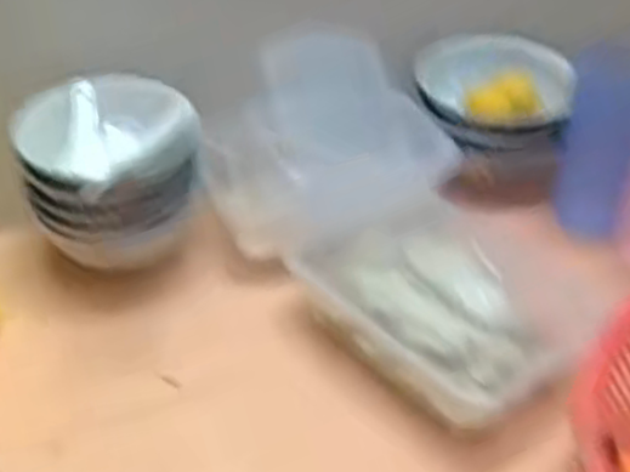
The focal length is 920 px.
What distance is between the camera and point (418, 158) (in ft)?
2.678

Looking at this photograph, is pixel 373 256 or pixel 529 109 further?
pixel 529 109

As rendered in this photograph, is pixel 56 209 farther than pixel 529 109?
No

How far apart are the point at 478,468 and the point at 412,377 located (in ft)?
0.303

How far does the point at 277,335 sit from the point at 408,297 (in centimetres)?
11.6

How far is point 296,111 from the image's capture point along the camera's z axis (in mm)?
819

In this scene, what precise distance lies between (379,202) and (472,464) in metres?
0.233

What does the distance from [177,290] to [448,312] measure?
25.3cm

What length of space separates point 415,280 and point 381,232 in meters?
0.086

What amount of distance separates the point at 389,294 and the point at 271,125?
0.664 ft

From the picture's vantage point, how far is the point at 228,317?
0.786 meters

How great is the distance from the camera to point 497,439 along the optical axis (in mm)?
695

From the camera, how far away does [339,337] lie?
744 millimetres

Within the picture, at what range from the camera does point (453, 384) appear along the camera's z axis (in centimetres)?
65.5

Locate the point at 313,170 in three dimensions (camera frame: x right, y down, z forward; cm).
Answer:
(-0.1, -5.8, 81.1)

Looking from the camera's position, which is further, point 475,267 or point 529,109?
point 529,109

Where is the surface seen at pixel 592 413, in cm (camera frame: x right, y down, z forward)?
(16.2, 10.3, 55.2)

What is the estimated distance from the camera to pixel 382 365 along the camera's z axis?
70.2cm

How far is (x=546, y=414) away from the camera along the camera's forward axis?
0.684 meters

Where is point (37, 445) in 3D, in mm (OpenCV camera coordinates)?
(-205, 156, 665)

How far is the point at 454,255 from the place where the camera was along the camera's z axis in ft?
2.403
